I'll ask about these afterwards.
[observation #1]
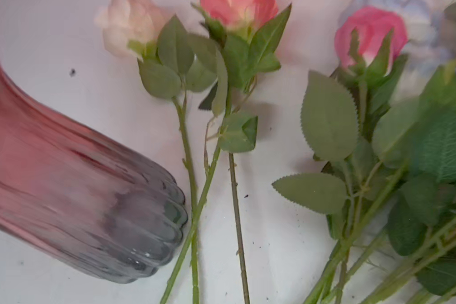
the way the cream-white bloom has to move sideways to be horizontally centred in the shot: right.
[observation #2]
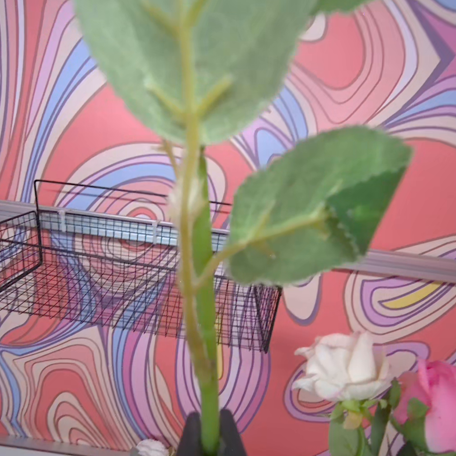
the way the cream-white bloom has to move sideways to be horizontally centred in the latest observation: left.
